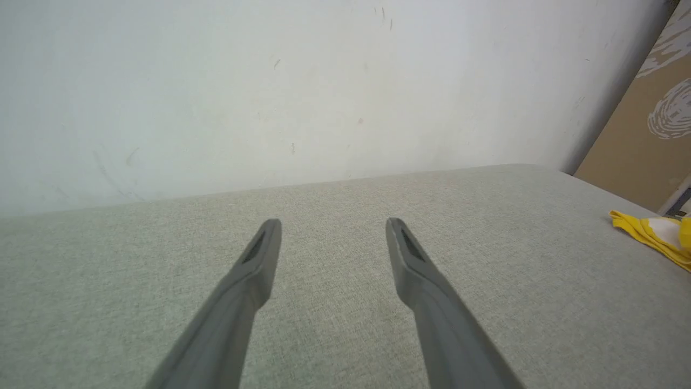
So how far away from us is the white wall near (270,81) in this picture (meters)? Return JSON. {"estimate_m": 0.381}
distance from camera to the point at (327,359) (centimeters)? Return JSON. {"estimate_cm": 14.6}
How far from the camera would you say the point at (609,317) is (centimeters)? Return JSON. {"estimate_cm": 18.3}
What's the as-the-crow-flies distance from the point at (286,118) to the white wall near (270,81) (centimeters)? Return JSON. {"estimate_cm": 6.1}
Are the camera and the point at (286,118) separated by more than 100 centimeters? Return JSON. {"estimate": false}
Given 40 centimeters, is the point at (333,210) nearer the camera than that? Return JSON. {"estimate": true}
